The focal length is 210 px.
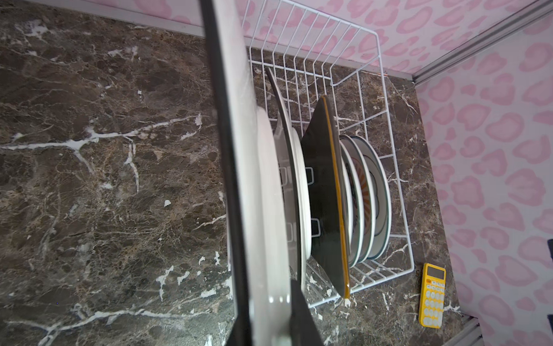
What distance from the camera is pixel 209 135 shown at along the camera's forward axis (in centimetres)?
37.4

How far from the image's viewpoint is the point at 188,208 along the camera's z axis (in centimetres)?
34.0

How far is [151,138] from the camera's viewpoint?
332 mm

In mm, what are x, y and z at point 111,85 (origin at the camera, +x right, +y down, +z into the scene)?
(-257, -127, 320)

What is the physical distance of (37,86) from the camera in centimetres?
28.2

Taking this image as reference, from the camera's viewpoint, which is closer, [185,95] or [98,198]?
[98,198]

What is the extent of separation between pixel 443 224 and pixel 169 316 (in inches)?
29.20

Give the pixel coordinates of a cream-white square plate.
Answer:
(259, 212)

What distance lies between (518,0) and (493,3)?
2.35 inches

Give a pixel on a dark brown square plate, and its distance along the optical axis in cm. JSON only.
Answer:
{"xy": [324, 196], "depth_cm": 24.1}

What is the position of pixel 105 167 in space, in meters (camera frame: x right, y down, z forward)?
(-0.249, -0.007, 0.300)

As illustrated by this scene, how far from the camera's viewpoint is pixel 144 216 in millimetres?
312

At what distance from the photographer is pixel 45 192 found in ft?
0.880

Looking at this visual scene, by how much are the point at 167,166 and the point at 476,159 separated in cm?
81.9

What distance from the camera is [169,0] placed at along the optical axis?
0.360 metres

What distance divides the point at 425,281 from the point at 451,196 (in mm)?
298

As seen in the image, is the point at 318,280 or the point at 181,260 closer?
the point at 181,260

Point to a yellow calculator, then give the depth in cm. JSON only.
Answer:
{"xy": [432, 295], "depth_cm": 54.6}

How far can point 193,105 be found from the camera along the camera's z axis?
1.215 feet

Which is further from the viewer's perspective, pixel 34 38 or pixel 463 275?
pixel 463 275

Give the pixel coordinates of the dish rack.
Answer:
(373,37)
